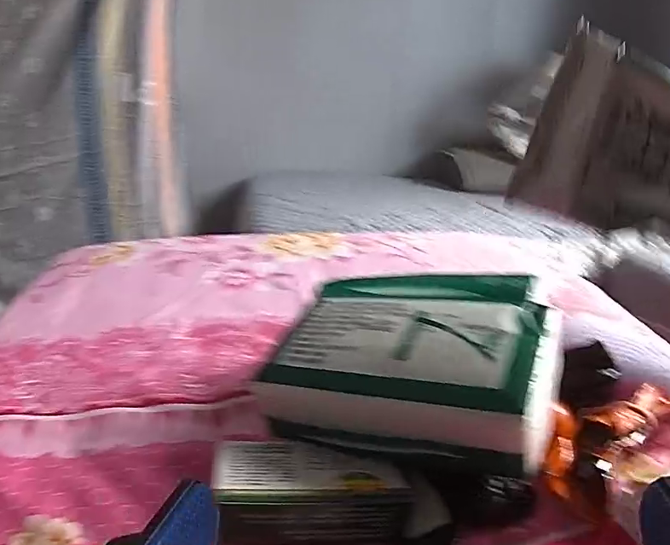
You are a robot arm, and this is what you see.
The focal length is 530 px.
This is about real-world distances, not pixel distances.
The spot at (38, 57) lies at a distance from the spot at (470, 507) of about 156 centimetres.
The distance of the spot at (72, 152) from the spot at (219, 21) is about 80 centimetres.
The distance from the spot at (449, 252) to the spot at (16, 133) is 131 centimetres.
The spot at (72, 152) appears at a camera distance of 135 centimetres.
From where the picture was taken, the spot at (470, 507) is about 24 centimetres away.
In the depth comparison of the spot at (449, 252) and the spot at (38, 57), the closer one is the spot at (449, 252).
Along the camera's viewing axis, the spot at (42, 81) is 126 centimetres out.
